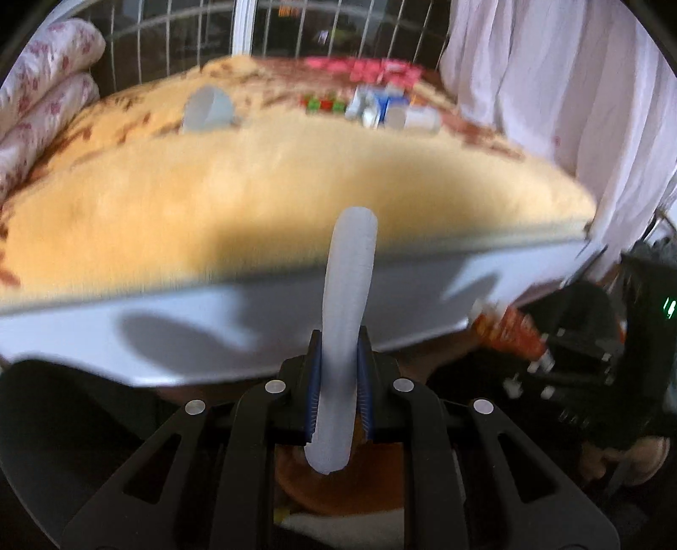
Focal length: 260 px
**Please identify which of pixel (353,76) and the flattened white cup at (347,334) is nearest the camera.**
flattened white cup at (347,334)

**Estimate the camera's range to the white bottle at (418,118). In cm, please. Number only.**
30.3

**How far does the camera sit from pixel (439,98), in cm? Number only.**
56.0

